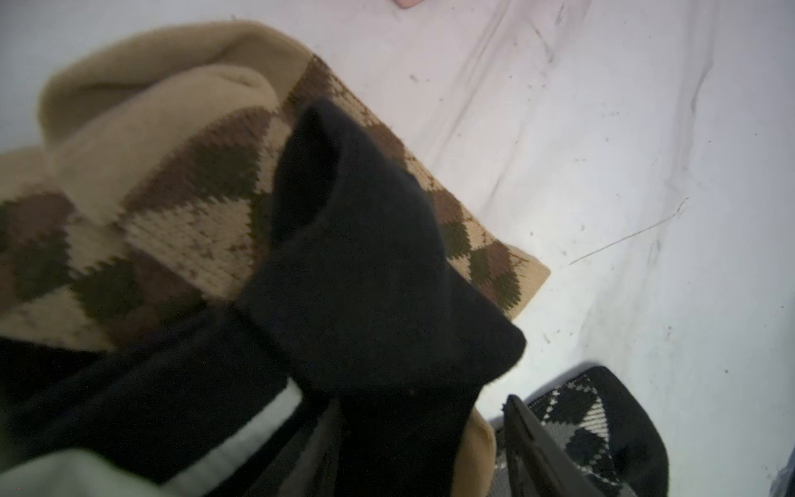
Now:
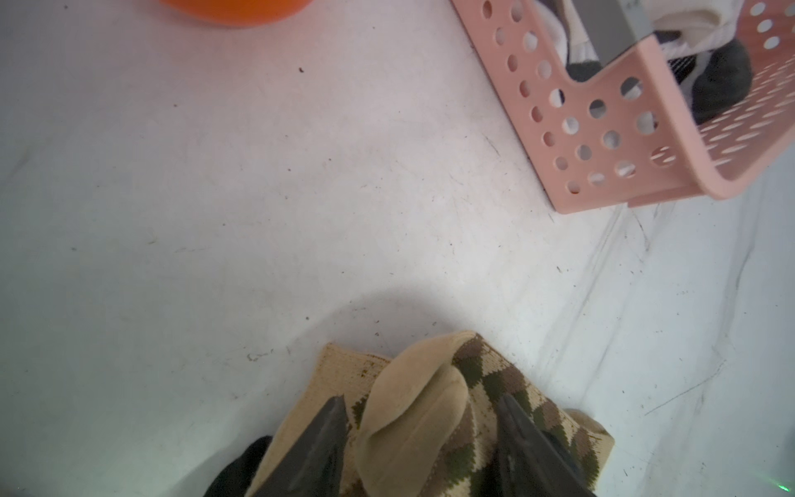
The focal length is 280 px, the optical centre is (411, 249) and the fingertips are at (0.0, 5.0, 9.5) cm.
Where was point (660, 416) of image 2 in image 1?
[594, 266]
